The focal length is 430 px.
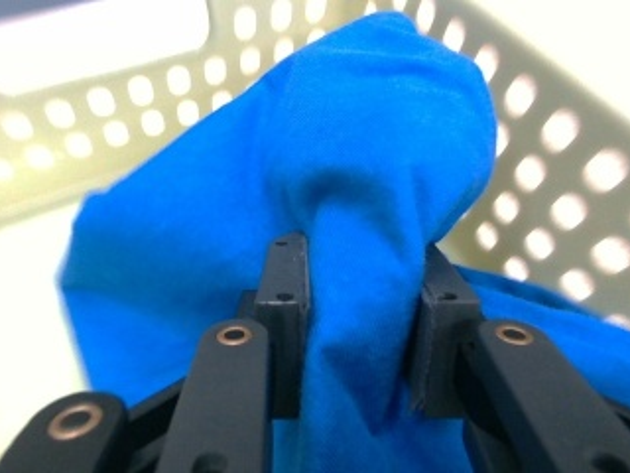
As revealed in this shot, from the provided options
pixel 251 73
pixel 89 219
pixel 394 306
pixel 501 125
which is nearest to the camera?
pixel 394 306

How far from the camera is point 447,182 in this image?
0.255 feet

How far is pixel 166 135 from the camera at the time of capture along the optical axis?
0.589ft

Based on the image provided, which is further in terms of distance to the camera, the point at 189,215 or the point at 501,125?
the point at 501,125

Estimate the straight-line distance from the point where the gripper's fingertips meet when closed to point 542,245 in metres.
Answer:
0.059

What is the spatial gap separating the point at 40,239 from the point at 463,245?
0.534ft

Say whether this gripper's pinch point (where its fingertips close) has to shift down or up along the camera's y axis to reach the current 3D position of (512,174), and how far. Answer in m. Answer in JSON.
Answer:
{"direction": "up", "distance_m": 0.026}

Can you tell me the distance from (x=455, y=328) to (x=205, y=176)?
6.6 centimetres

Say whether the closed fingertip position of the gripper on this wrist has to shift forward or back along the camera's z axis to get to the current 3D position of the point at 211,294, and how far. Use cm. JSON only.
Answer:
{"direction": "back", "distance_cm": 1.8}

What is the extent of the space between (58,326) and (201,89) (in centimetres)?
10.4

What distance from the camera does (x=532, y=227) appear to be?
0.126m

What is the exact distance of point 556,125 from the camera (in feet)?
0.356

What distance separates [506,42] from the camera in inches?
4.47

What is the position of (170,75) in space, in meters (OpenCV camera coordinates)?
(-0.056, -0.062, 0.164)

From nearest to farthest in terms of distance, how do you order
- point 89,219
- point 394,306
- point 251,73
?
1. point 394,306
2. point 89,219
3. point 251,73

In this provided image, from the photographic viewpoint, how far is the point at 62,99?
5.96 inches

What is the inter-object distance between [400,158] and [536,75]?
5.8 cm

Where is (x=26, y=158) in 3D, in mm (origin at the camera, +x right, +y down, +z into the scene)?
(-109, -29, 160)

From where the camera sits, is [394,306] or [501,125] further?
[501,125]

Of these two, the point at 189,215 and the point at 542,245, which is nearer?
the point at 189,215

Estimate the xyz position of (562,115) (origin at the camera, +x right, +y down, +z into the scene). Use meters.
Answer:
(0.062, -0.030, 0.106)

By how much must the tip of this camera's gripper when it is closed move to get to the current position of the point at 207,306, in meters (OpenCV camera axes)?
(-0.033, 0.008, -0.018)

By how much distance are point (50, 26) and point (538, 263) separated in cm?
16.9

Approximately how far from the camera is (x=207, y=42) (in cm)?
16.1

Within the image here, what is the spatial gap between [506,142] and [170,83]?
0.406 ft

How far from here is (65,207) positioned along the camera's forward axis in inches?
6.88

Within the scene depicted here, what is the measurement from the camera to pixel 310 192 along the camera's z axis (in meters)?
0.087
